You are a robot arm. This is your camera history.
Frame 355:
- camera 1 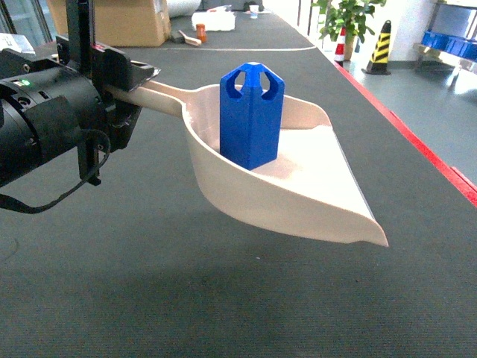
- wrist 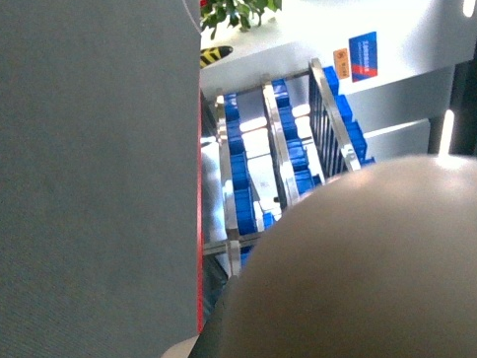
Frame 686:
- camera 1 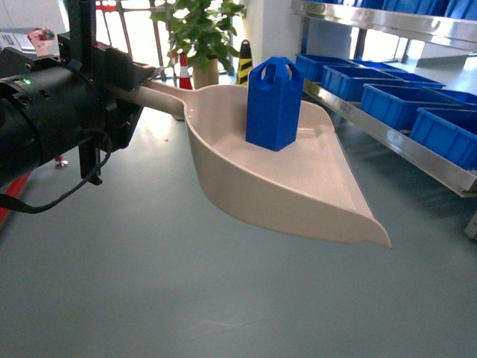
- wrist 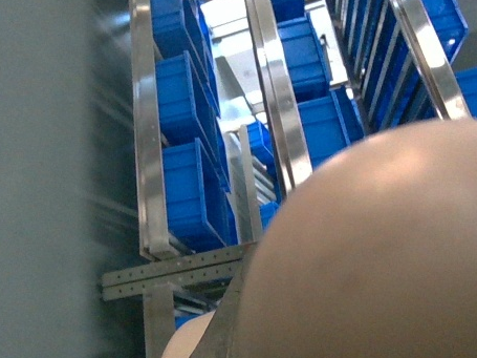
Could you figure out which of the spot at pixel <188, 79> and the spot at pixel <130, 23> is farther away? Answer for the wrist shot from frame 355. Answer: the spot at pixel <188, 79>
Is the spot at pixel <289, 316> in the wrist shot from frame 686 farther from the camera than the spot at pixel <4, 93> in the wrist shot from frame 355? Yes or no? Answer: no
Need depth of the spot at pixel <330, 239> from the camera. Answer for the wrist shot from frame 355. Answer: approx. 6.7 centimeters
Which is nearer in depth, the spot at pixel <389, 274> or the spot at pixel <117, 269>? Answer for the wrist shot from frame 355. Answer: the spot at pixel <389, 274>
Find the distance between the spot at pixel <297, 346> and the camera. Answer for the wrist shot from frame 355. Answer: approx. 6.2 centimeters
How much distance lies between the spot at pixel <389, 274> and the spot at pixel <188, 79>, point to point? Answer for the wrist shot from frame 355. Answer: approx. 94.1 centimeters
